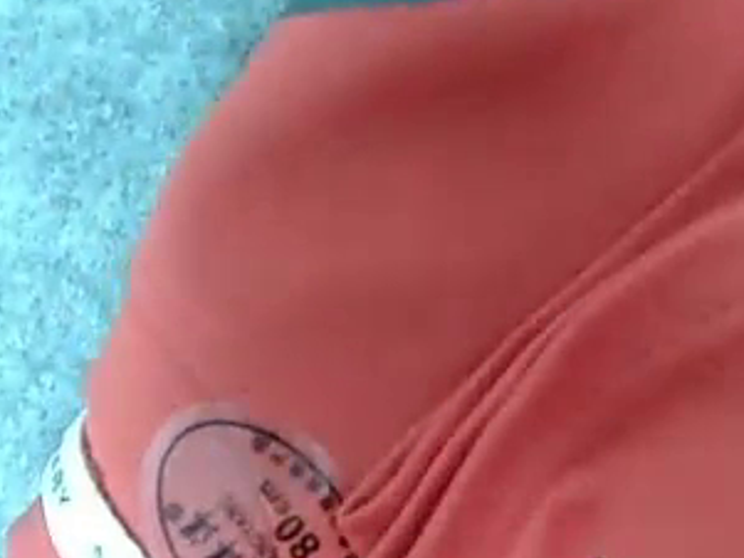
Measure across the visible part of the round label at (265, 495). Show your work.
Actual size: about 2.3 cm
Edge pixels: (167, 551), (324, 462)
Size in the image = sqrt((324 - 167)^2 + (551 - 462)^2) = 180 px
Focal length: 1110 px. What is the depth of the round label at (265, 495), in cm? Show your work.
Depth = focal length * actual size / size in the image = 1110 * 2.3 / 180 = 14.2 cm
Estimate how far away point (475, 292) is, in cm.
14.4
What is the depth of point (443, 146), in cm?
14.0
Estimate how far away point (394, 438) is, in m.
0.145
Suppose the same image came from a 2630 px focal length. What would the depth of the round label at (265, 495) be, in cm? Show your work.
Depth = focal length * actual size / size in the image = 2630 * 2.3 / 180 = 33.6 cm
